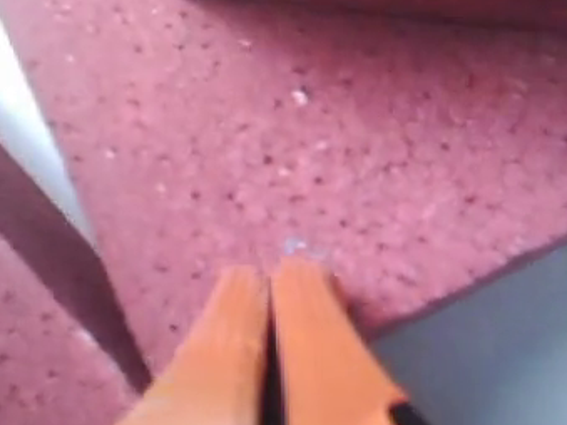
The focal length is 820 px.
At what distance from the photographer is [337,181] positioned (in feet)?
0.43

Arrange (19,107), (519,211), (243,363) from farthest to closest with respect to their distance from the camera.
(19,107)
(519,211)
(243,363)

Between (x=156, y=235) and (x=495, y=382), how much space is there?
0.08 m

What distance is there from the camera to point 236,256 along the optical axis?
132 mm

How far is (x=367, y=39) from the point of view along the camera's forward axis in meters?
0.13

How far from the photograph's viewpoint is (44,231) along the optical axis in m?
0.16

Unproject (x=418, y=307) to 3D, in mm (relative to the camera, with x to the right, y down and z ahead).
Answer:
(20, 14, 127)

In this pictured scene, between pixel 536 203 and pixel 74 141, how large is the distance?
0.247ft

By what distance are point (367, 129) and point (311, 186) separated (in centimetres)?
1.3

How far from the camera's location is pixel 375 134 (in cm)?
13.0

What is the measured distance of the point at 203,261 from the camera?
5.24 inches

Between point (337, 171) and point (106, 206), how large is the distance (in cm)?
3.9

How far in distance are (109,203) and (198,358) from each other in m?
0.05

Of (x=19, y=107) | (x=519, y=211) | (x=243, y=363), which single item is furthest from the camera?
(x=19, y=107)

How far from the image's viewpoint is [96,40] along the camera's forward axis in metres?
0.14

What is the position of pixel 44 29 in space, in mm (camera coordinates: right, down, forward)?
(-42, -32, 142)

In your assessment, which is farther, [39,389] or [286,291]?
[39,389]

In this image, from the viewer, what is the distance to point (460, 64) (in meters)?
0.13

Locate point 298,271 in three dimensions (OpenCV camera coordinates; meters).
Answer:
(0.002, 0.008, 0.116)

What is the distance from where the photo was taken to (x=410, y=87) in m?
0.13

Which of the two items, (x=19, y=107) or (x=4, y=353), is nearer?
(x=4, y=353)

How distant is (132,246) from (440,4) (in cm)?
6.2
